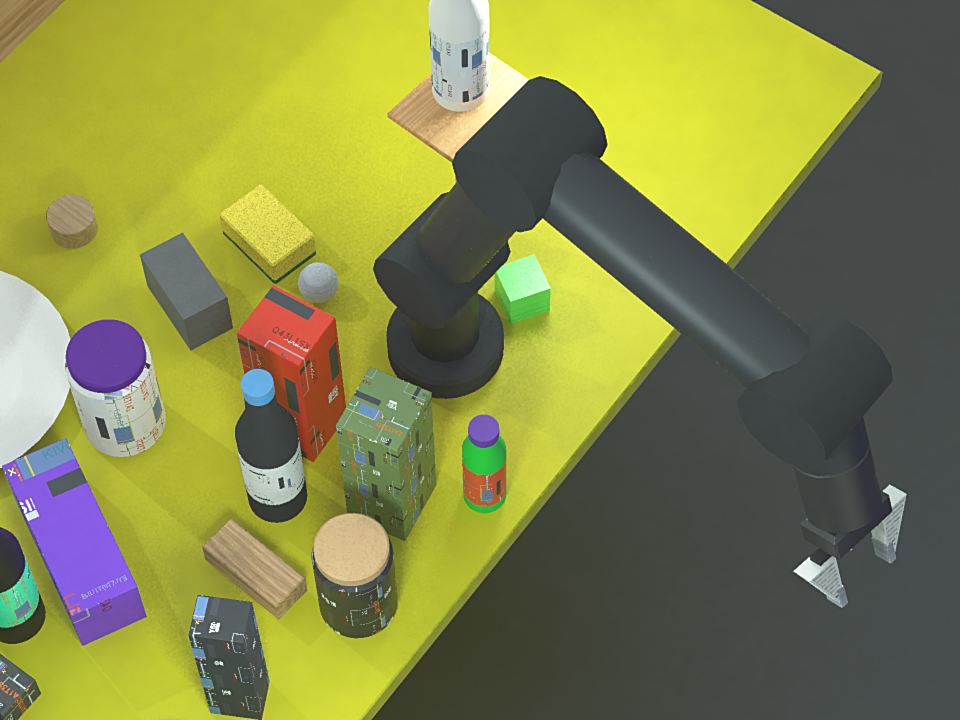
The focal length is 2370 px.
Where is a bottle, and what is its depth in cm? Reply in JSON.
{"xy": [269, 452], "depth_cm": 226.3}
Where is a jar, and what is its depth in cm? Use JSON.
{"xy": [115, 388], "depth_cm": 230.9}
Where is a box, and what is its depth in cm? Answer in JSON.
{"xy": [388, 451], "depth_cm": 221.9}
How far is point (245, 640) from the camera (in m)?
2.129
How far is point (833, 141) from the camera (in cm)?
264.4
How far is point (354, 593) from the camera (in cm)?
222.6
